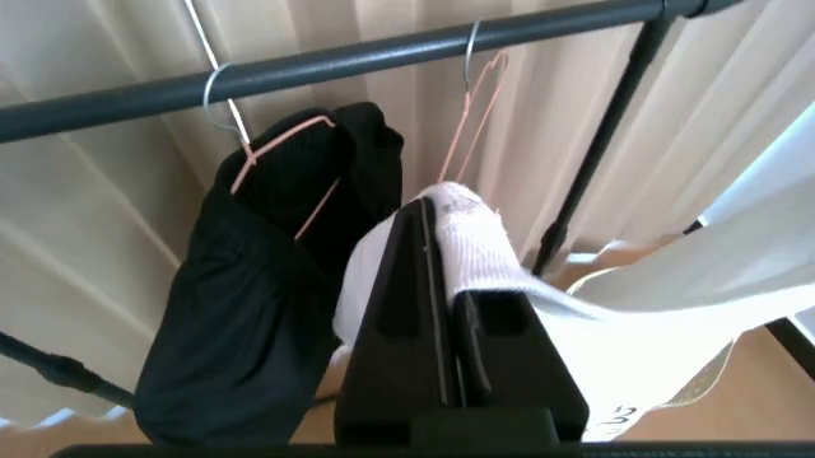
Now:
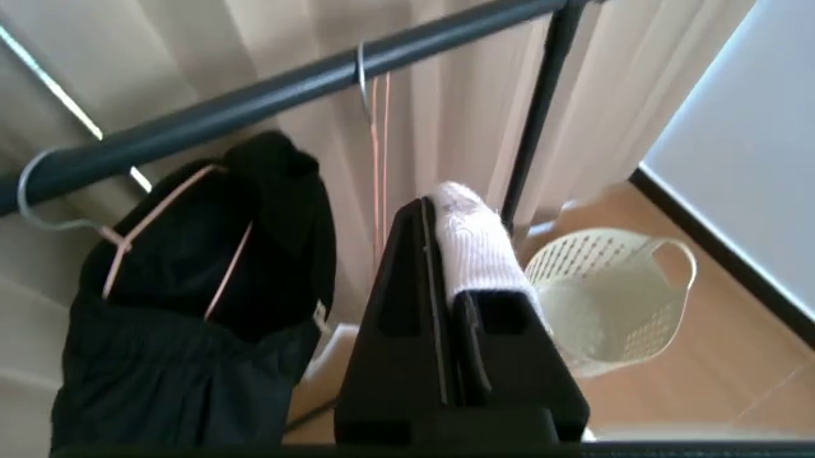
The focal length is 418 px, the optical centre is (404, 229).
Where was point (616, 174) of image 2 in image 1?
[674, 224]
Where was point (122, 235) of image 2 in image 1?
[253, 151]
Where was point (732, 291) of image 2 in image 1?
[784, 363]
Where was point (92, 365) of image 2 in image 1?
[210, 249]
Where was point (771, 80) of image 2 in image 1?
out of view
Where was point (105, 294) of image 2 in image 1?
[232, 191]
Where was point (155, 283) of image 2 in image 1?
[261, 203]
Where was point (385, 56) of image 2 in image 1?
[498, 32]
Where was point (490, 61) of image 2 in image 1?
[568, 82]
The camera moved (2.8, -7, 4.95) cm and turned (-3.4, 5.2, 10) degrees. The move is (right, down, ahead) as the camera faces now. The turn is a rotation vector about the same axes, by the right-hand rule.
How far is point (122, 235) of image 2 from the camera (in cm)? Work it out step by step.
Same point in image 1: (253, 151)
Lens distortion: small
Corrected for the turn = (253, 151) rotated by (3.4, -5.2, -10) degrees = (192, 154)
Disparity in y = 154 - 235 = -81 px
Pixels from centre = 154 - 229 = -75 px
Depth = (focal length * move down - pixels from centre * move ahead) / disparity = (418 * (-7) - (-75) * 4.95) / (-81) = (-2926 - (-371.25)) / (-81) = -2554.75 / (-81) = 31.5 cm
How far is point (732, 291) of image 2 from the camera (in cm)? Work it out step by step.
Same point in image 1: (784, 363)
Lens distortion: small
Corrected for the turn = (784, 363) rotated by (3.4, -5.2, -10) degrees = (730, 269)
Disparity in y = 269 - 291 = -22 px
Pixels from centre = 269 - 229 = 40 px
Depth = (focal length * move down - pixels from centre * move ahead) / disparity = (418 * (-7) - 40 * 4.95) / (-22) = (-2926 - 198) / (-22) = -3124 / (-22) = 142.0 cm
